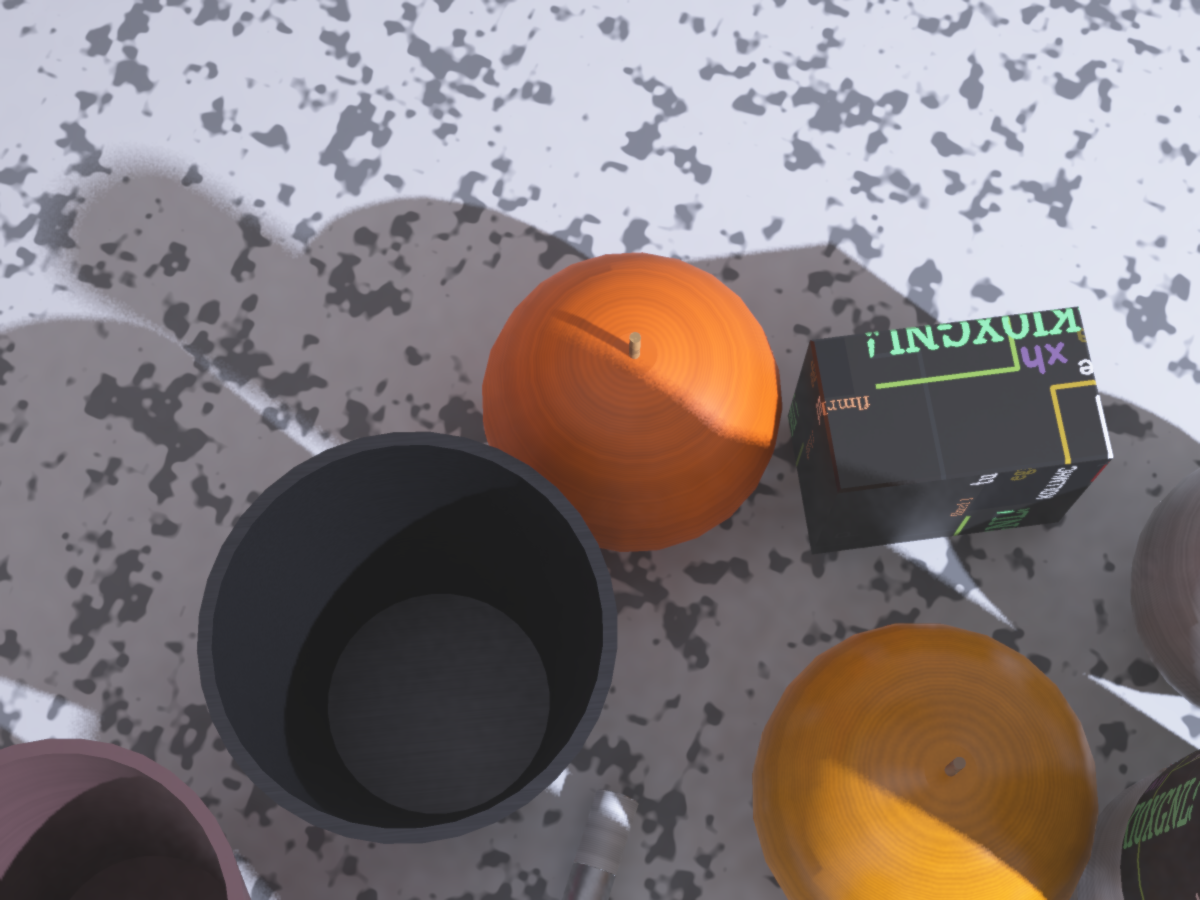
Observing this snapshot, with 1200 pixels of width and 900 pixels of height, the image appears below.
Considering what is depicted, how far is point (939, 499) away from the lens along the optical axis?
0.445 meters

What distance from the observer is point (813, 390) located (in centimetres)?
44.3

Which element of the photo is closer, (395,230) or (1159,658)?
(1159,658)

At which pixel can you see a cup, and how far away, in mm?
[407,637], 469 mm

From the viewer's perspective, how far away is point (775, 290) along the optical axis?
50.2cm

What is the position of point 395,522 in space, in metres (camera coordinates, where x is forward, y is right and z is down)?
(0.433, -0.047, 0.017)

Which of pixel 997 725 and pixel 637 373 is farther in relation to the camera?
pixel 637 373

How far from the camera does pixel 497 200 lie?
1.673 feet

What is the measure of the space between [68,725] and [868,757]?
7.84 inches

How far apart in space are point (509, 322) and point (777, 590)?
9.7 centimetres

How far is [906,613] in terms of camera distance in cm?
47.5

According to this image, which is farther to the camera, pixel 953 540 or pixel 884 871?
pixel 953 540

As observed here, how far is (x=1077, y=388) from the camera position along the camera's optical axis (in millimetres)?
435

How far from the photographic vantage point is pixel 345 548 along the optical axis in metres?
0.434

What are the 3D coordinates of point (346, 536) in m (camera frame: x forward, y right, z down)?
(0.429, -0.057, 0.020)

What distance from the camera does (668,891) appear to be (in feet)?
1.490

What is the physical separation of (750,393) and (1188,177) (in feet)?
0.522

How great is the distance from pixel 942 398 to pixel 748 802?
109 millimetres
